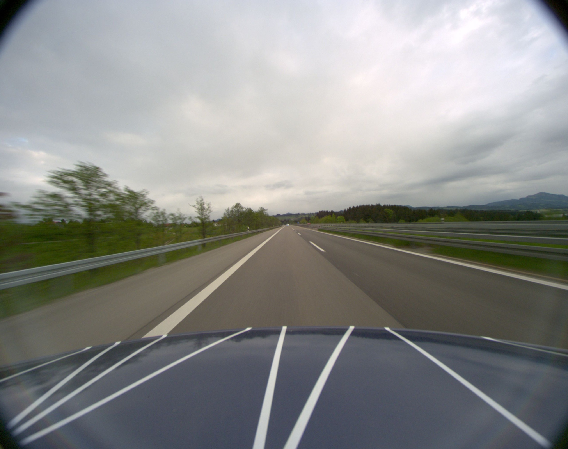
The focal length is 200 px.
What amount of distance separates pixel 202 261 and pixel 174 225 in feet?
73.9

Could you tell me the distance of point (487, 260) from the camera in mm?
6889

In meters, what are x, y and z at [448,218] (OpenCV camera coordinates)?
(30.41, -1.60, 37.04)

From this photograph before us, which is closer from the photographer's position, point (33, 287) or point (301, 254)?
point (33, 287)

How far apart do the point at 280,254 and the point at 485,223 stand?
27151 mm

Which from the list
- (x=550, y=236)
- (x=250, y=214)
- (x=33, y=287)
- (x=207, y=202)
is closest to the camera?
(x=33, y=287)

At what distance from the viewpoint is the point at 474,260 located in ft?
23.3

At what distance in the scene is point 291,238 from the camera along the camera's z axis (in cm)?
2190

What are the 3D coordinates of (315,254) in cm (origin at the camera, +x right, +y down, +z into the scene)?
(163, 149, 1084)

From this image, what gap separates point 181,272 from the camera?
24.6 feet

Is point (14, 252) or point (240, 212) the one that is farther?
point (240, 212)

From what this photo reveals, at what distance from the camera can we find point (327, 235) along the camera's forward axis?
87.4 feet

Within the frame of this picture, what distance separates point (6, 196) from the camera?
9891 millimetres

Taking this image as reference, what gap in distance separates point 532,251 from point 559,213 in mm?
28558

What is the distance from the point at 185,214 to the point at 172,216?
170 cm

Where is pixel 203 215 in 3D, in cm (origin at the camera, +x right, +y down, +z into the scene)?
(-1229, -166, 3014)

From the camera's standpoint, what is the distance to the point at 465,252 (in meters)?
7.45

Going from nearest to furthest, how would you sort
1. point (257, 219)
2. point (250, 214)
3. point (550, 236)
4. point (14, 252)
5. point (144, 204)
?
point (550, 236)
point (14, 252)
point (144, 204)
point (250, 214)
point (257, 219)

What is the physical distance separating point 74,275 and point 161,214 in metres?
26.9

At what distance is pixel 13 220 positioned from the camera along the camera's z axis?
10.1m

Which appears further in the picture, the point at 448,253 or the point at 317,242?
the point at 317,242

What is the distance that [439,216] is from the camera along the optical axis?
37.9 metres

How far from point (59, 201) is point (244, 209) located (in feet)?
186
